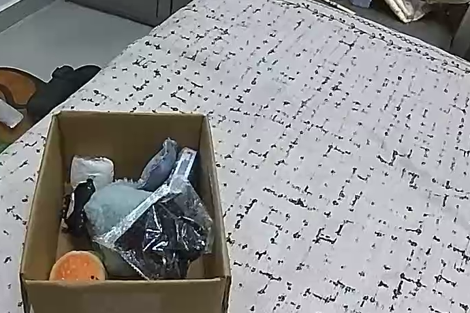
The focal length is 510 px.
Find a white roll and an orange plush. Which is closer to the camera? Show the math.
White roll: at (90, 168), depth ≈ 49.9 cm
Orange plush: at (77, 267), depth ≈ 42.8 cm
Compare the depths: 42.8 < 49.9
Answer: orange plush
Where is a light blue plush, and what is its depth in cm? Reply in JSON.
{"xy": [116, 207], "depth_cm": 42.6}
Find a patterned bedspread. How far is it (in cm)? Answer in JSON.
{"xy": [358, 177], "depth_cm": 57.0}
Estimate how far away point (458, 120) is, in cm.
66.9
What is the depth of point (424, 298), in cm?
45.4
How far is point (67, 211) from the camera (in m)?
0.474
